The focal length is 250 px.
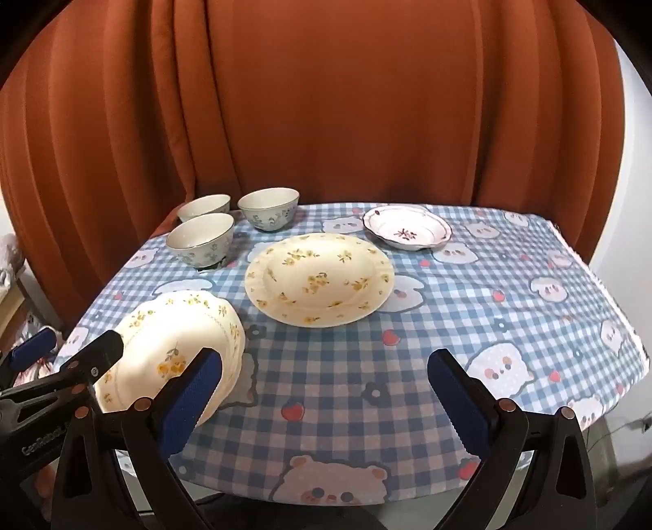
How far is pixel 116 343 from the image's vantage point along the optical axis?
108 mm

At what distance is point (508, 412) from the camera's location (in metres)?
0.056

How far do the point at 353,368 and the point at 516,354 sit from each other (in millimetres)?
218

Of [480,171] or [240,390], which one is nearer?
[240,390]

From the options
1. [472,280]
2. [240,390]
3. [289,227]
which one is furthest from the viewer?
[289,227]

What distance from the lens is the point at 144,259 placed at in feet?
1.490

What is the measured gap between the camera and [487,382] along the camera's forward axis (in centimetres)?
22.3

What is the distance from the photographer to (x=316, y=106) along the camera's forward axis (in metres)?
0.441

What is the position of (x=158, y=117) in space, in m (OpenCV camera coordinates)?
(-0.448, -0.438, 0.461)

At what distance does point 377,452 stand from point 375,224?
40.0 cm

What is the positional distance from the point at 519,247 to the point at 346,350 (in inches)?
18.86

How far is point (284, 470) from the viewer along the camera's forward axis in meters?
0.171

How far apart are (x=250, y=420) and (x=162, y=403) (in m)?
0.177

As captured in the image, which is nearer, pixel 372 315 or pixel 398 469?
pixel 398 469

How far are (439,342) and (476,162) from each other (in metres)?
0.505

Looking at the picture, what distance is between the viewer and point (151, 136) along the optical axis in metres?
0.473

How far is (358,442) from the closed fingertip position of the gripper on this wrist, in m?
0.131

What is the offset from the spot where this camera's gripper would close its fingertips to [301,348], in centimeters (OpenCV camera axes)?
(-2.7, 4.2, 15.0)

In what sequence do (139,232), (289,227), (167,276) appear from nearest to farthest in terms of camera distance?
(167,276) → (289,227) → (139,232)

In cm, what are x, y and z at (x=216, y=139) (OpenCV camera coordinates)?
(-24.3, -31.6, 46.7)

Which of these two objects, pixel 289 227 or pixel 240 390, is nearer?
pixel 240 390

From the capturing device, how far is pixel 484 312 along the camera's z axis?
306mm

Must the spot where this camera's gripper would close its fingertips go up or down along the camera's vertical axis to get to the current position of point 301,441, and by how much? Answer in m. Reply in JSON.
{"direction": "down", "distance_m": 0.111}

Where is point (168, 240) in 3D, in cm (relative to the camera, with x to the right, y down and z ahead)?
(-26.1, -6.6, 35.9)

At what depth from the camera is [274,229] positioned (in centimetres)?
49.3

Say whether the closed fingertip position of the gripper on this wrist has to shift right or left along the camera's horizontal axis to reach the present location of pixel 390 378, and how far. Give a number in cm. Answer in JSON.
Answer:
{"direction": "right", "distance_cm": 7.0}

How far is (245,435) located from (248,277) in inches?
8.07
